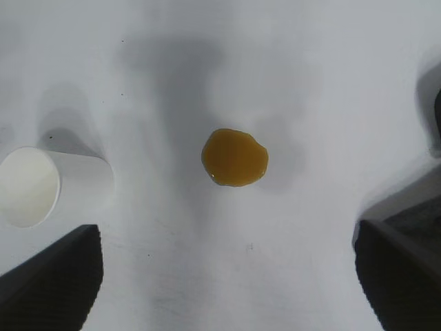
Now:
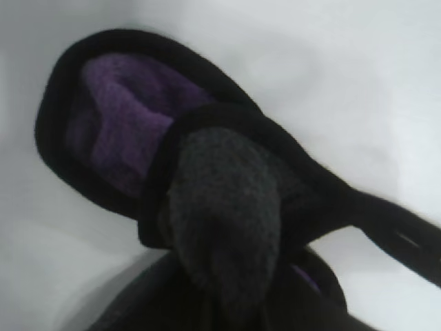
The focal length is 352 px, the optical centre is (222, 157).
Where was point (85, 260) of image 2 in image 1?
[369, 178]
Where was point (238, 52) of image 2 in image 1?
out of view
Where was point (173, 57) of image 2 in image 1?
out of view
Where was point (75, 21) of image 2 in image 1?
[403, 56]
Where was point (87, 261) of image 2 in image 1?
[371, 180]
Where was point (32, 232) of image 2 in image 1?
[343, 157]
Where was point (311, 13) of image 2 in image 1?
out of view
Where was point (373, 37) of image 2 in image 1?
out of view
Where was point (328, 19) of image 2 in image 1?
out of view
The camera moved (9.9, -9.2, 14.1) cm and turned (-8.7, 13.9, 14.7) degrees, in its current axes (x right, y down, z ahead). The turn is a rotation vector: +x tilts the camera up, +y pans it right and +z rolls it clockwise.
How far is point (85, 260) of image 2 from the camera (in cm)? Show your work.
Same point in image 1: (369, 178)
Lens distortion: small
Without the rotation = (369, 178) rotated by (8.7, -13.9, -14.7) degrees = (272, 100)
Shift in x = 272 - 85 = 187 px
Pixels from centre = 272 - 222 = 50 px
Depth = (focal length * move right - pixels from centre * move ahead) / shift = (352 * 9.9 - 50 * 14.1) / 187 = (3484.8 - 705) / 187 = 2779.8 / 187 = 14.9 cm
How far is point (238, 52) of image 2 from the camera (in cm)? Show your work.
Same point in image 1: out of view, so can't triangulate
Depth by eye: about 13.6 cm
